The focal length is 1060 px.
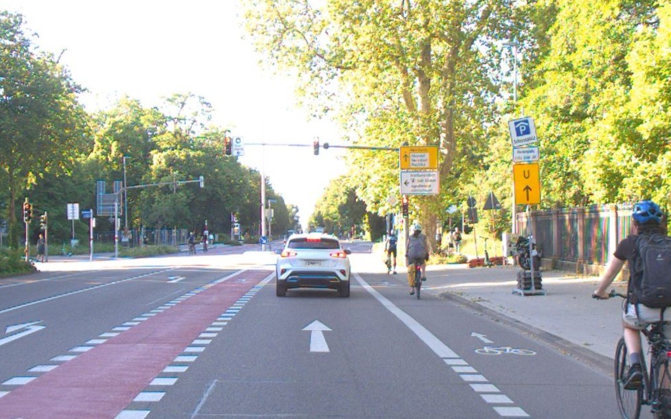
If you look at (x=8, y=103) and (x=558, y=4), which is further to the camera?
(x=8, y=103)

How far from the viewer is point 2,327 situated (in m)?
17.0

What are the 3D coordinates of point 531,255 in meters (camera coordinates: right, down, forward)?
(6.62, 1.50, 36.06)

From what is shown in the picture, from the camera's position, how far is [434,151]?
49.7 metres

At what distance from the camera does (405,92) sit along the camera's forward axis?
54.4m

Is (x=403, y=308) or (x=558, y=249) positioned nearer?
(x=403, y=308)

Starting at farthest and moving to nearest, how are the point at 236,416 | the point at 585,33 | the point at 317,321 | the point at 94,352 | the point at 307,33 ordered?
1. the point at 307,33
2. the point at 585,33
3. the point at 317,321
4. the point at 94,352
5. the point at 236,416

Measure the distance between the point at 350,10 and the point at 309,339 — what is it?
29217 millimetres

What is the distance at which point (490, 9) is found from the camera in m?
48.1

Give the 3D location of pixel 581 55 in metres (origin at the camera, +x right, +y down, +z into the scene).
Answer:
(7.22, -4.32, 31.47)

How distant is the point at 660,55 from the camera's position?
69.8 ft

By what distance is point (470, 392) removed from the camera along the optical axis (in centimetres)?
1014

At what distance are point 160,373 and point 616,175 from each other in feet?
52.9

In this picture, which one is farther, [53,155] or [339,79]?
[339,79]

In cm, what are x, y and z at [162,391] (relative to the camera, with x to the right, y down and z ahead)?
(-163, 164, 991)

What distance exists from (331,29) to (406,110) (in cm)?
599

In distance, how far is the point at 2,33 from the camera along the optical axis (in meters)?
39.0

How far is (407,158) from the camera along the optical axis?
4957cm

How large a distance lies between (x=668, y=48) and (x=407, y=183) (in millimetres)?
28409

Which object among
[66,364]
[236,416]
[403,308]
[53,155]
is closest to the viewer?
[236,416]

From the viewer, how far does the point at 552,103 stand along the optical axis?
32552 millimetres

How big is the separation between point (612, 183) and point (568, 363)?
1320 cm

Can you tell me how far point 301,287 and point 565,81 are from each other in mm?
10717
